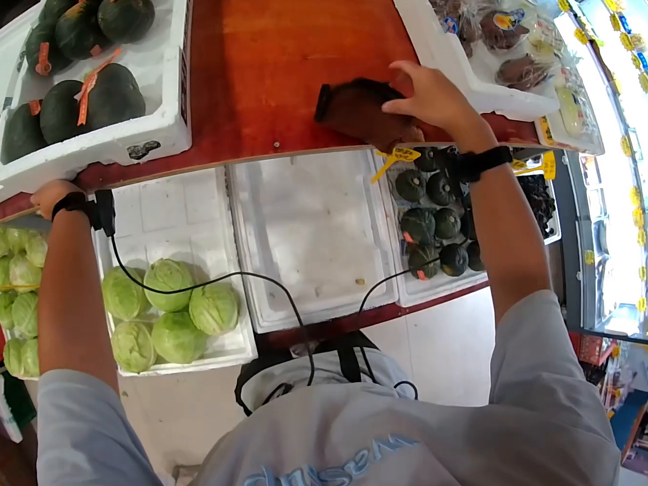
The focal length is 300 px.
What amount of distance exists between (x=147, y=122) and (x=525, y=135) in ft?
2.54

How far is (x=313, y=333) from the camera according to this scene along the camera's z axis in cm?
90.6

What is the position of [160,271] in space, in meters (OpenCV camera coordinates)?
(-0.408, 0.073, 0.663)

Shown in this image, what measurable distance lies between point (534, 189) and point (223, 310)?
1287 mm

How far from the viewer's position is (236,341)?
80.9cm

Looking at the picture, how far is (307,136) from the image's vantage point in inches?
17.72

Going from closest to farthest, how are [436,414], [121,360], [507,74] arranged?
[436,414] → [507,74] → [121,360]

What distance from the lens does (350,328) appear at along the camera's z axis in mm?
923

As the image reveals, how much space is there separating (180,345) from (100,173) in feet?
1.50

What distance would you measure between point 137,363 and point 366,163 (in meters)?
0.87

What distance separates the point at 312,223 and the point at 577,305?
2349 mm

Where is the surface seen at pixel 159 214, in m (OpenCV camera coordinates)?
(-0.477, -0.082, 0.769)

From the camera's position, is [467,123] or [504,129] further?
[504,129]

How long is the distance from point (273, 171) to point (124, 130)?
552 millimetres

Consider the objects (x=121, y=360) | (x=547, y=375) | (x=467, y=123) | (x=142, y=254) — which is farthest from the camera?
(x=142, y=254)

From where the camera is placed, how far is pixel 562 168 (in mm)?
1699

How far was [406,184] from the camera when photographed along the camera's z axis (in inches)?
35.14

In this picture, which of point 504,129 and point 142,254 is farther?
point 142,254

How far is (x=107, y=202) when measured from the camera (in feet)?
1.16

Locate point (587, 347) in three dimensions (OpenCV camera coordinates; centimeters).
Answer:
(214.5, 87.2, 159.7)

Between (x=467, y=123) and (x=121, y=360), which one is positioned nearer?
(x=467, y=123)

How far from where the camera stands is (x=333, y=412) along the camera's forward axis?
1.059 feet

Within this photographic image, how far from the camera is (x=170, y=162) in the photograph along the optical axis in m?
0.40
